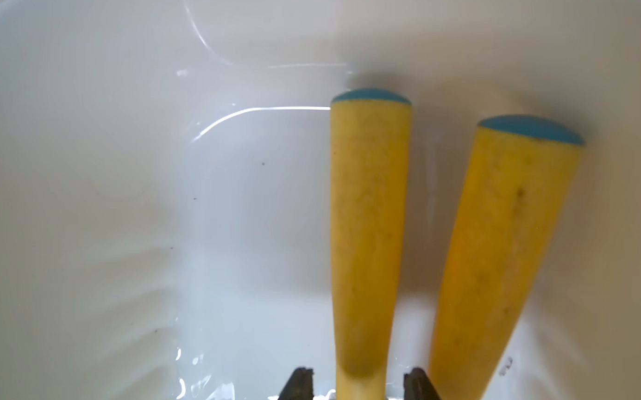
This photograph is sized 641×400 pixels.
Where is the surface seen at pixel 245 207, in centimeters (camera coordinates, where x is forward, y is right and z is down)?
(12.0, -2.7, 0.3)

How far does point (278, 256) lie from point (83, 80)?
7.4 centimetres

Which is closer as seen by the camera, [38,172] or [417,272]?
[38,172]

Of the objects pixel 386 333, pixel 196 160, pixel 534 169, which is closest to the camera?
pixel 534 169

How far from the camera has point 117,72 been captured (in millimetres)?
81

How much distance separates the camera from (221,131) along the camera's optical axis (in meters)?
0.118

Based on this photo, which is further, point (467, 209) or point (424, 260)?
point (424, 260)

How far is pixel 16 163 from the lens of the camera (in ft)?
0.267

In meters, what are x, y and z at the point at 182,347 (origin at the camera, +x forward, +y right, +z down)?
(0.134, -0.057, 0.057)

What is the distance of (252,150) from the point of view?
0.381ft

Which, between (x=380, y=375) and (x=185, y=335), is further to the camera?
(x=185, y=335)

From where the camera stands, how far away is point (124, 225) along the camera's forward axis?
0.363 ft

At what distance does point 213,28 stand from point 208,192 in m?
0.064

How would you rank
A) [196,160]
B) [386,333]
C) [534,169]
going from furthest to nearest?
1. [196,160]
2. [386,333]
3. [534,169]

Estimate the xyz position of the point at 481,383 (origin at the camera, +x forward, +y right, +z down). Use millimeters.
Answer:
(92, 50, 53)

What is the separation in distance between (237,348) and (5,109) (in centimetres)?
9.9

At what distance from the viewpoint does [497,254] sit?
3.13 inches

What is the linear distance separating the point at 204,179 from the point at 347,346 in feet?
0.251

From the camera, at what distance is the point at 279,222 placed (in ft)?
0.389

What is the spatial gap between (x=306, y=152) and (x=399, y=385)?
0.295ft

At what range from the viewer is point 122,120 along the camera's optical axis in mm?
93

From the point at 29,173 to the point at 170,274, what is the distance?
58mm

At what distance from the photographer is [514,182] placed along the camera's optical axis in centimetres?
7.4
